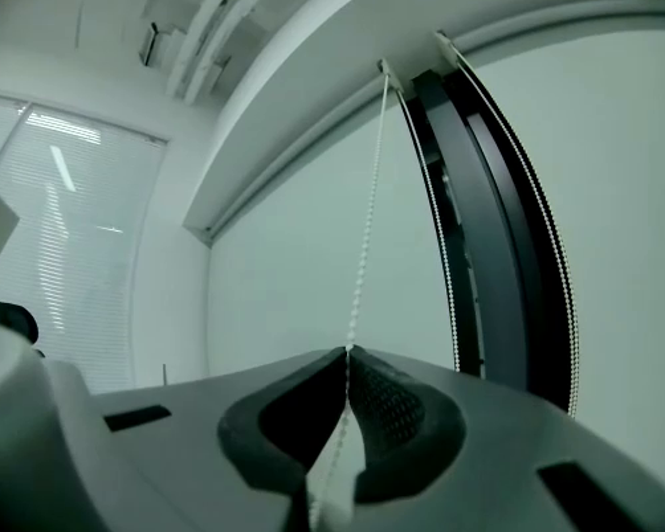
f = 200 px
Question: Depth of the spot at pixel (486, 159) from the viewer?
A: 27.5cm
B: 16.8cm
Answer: A

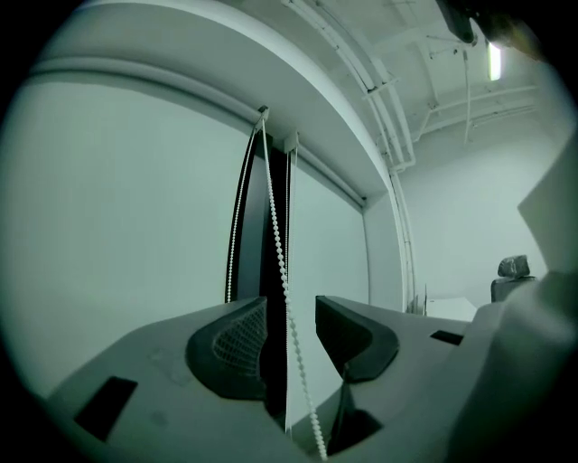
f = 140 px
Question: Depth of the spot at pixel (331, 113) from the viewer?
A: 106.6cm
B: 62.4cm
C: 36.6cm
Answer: C

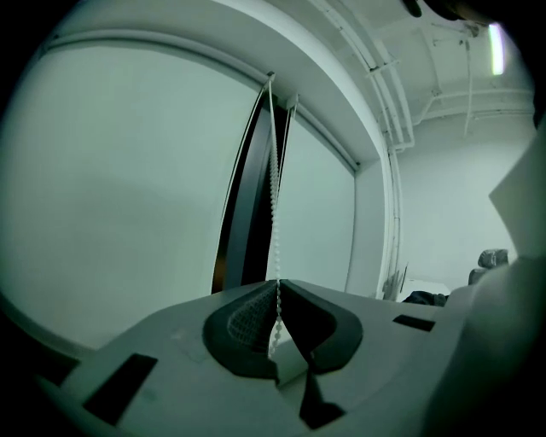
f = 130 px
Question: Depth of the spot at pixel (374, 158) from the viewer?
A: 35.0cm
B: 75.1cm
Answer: B

